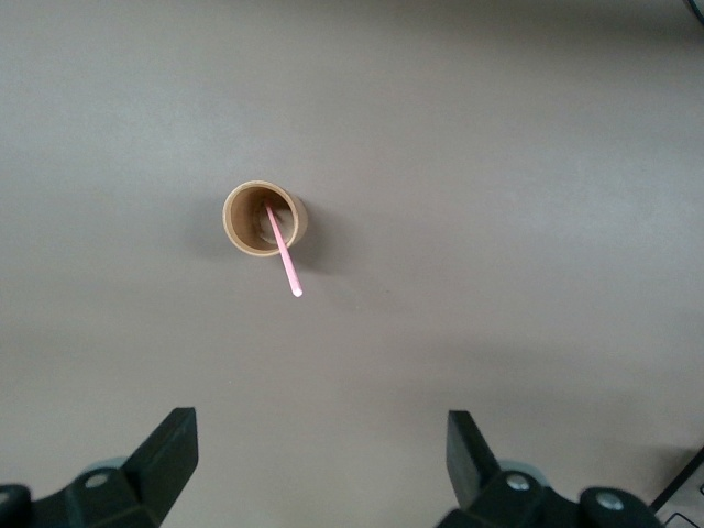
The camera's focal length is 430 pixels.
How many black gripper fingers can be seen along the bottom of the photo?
Two black gripper fingers can be seen.
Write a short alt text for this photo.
Tan cup holding a pink stick on a grey surface
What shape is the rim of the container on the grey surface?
The rim is round.
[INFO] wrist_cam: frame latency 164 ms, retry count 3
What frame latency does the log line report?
164 ms
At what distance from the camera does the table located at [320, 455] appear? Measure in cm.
62 cm.
